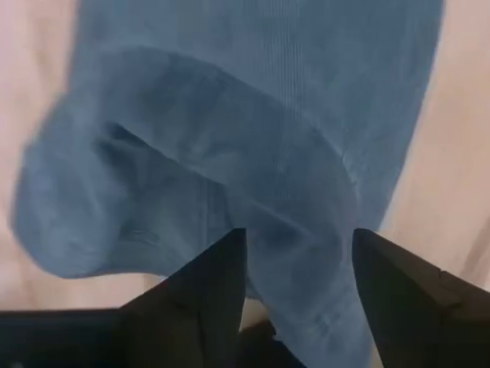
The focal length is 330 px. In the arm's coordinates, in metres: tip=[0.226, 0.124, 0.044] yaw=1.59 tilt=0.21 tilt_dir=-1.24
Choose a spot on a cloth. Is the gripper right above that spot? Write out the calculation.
Cloth: at (295, 230)
Going straight down, the gripper lands at: (315, 194)
Gap right in the image ≈ -0.008 m
Gap up in the image ≈ -0.017 m
Image right, in the arm's axes = (cos(yaw), sin(yaw)) = (cos(1.59), sin(1.59)) = (-0.019, 1.000)
Image up, in the arm's axes = (-sin(yaw), cos(yaw)) = (-1.000, -0.019)
Move = gap right × image right + gap up × image up = -0.008 × (-0.019, 1.000) + (-0.017) × (-1.000, -0.019) = (0.017, -0.008) m
Target = tip + move = (0.226, 0.124) + (0.017, -0.008) = (0.243, 0.116) m
Distance to move = √(0.017² + (-0.008)²) = 0.019 m
Lined up (within 0.02 m)? 0.019 < 0.02, so yes
